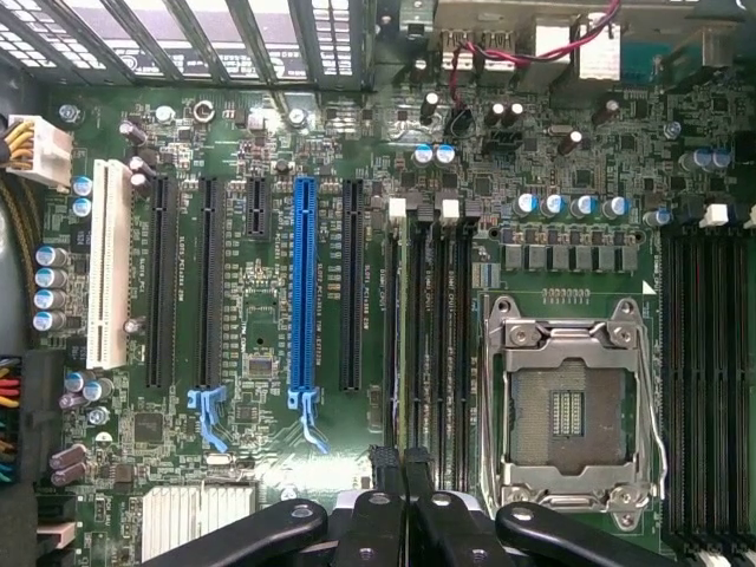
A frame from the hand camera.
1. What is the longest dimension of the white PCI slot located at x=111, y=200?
85 millimetres.
